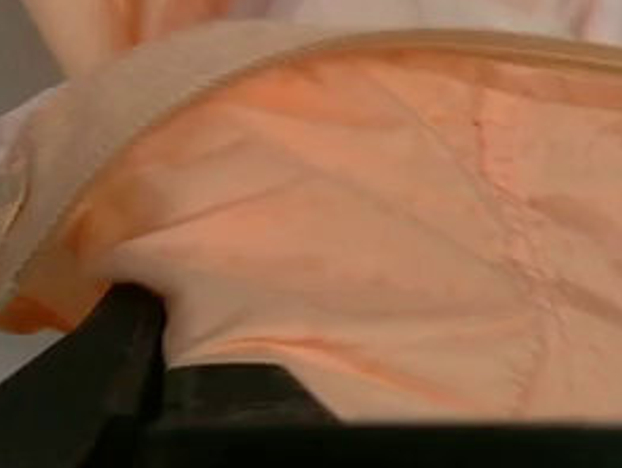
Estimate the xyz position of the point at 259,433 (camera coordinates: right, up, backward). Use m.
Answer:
(-0.002, -0.008, -0.036)

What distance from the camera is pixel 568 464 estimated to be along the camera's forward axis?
3.6cm

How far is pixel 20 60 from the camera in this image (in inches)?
12.28

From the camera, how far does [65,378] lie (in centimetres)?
9.2

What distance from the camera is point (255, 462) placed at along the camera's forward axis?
0.113 ft

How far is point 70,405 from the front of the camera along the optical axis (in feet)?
0.281

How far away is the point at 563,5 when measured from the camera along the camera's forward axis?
0.297 metres

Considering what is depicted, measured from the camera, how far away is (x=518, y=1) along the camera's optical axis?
0.273m

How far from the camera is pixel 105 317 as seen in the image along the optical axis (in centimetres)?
11.2

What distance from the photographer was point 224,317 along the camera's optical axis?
115 millimetres
